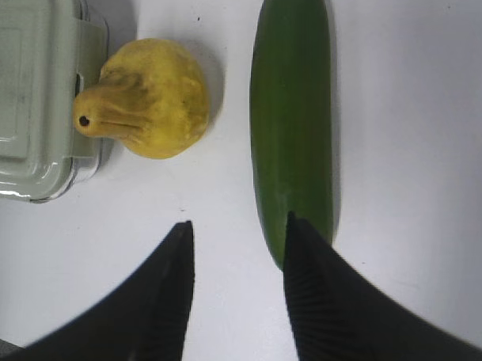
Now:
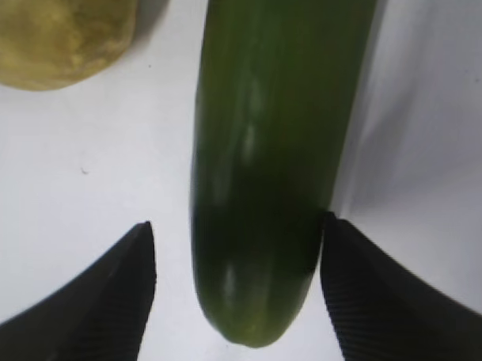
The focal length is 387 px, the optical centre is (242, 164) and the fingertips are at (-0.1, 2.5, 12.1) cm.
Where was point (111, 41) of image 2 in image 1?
[202, 125]
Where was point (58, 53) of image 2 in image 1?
[180, 134]
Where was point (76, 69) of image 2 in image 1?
[185, 142]
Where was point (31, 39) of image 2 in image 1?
[170, 128]
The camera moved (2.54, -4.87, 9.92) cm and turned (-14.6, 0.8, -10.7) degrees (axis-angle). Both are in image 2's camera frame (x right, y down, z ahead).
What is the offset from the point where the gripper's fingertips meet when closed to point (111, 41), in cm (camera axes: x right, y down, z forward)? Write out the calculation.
In image 1: (202, 125)
Lens distortion: small
With the camera's turn undone = (202, 125) rotated by (14.6, -0.8, 10.7) degrees = (212, 13)
Shift in x = 212 - 111 = 101 px
Pixels from centre = 212 - 242 = -30 px
Depth = (focal length * move right - pixels from centre * move ahead) / shift = (387 * 2.54 - (-30) * 9.92) / 101 = (982.98 - (-297.6)) / 101 = 1280.58 / 101 = 12.7 cm
Right of the camera = (x - centre x) * depth / focal length = (111 - 242) * 12.7 / 387 = -4.3 cm
Down from the camera = (y - centre y) * depth / focal length = (41 - 164) * 12.7 / 387 = -4.0 cm
From the fingertips = (right, down, depth) - fingertips = (-4.3, -4.0, 12.7) - (-0.1, 2.5, 12.1) = (-4.2, -6.5, 0.6) cm
Is that point where the fingertips would close? no
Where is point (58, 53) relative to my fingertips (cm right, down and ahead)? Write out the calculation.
In image 1: (180, 134)
Lens distortion: small
With the camera's turn undone = (180, 134) rotated by (14.6, -0.8, 10.7) degrees = (187, 18)
Shift in x = 187 - 58 = 129 px
Pixels from centre = 187 - 242 = -55 px
Depth = (focal length * move right - pixels from centre * move ahead) / shift = (387 * 2.54 - (-55) * 9.92) / 129 = (982.98 - (-545.6)) / 129 = 1528.58 / 129 = 11.8 cm
Right of the camera = (x - centre x) * depth / focal length = (58 - 242) * 11.8 / 387 = -5.6 cm
Down from the camera = (y - centre y) * depth / focal length = (53 - 164) * 11.8 / 387 = -3.4 cm
From the fingertips = (right, down, depth) - fingertips = (-5.6, -3.4, 11.8) - (-0.1, 2.5, 12.1) = (-5.5, -5.9, -0.3) cm
Is that point where the fingertips would close? no
